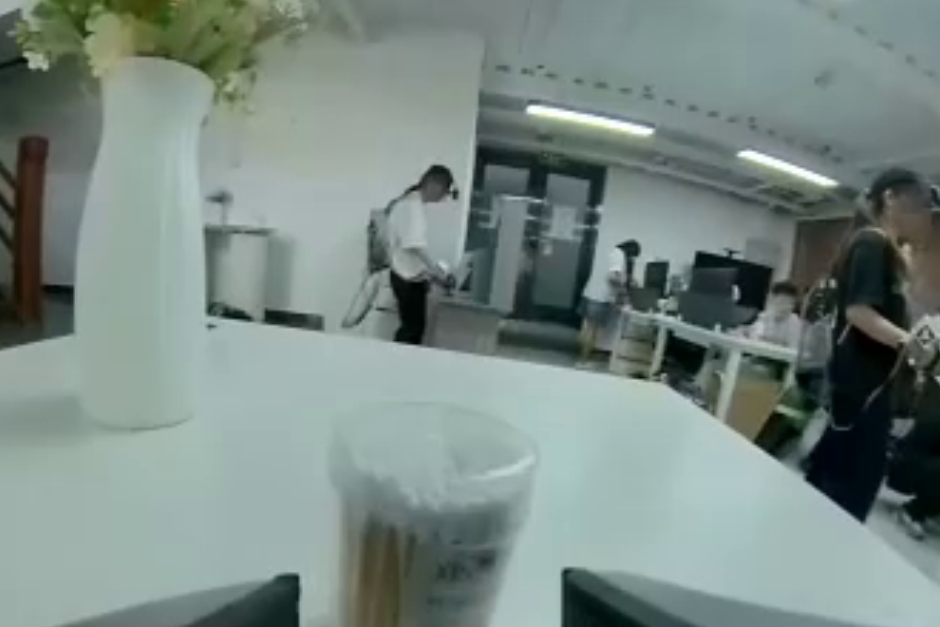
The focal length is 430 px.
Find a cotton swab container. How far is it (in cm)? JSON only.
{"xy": [434, 551], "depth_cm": 9.3}
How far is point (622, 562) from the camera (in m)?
0.19
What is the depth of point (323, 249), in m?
3.35
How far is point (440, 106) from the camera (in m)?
3.11
